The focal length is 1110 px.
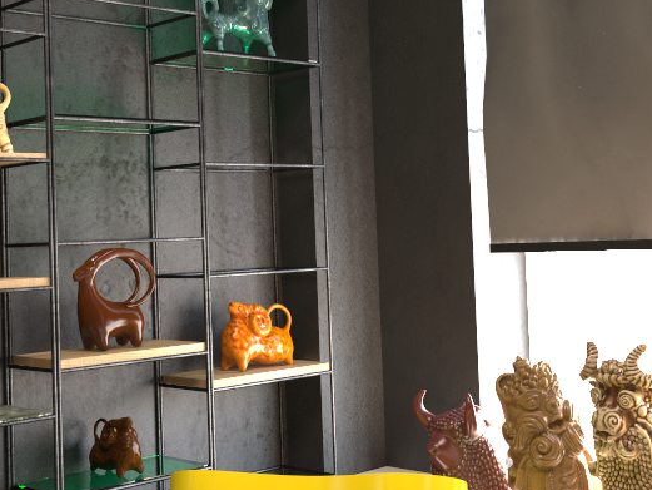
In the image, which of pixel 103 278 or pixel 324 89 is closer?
pixel 103 278

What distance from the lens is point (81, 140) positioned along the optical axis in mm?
3341

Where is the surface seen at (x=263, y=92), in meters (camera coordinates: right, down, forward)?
(-0.22, -0.53, 3.83)

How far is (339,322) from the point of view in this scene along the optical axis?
12.5 ft

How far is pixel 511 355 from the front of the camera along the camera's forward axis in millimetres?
3739

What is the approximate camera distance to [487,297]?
3.66m

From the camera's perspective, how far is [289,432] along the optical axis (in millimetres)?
3861

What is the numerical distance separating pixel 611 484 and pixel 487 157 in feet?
4.24

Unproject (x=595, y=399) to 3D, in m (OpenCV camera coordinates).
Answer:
(0.62, 0.35, 2.54)

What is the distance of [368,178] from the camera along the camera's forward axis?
12.8 feet

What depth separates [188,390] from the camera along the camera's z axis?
359cm

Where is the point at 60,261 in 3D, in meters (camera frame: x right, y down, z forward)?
(-0.77, 0.05, 3.29)

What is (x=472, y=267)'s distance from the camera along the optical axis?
3622mm

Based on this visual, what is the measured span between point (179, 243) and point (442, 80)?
1.02 meters

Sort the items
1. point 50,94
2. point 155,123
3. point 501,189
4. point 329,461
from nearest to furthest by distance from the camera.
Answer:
point 50,94 → point 155,123 → point 501,189 → point 329,461

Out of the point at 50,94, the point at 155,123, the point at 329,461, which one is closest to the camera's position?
the point at 50,94

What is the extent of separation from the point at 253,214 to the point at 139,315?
0.69m

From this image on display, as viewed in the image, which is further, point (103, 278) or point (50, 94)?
point (103, 278)

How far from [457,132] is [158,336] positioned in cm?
117

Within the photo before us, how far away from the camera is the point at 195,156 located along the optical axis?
363 cm

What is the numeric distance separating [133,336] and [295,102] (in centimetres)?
104

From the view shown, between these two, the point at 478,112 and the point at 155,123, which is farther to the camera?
the point at 478,112

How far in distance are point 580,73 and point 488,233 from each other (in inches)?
25.7
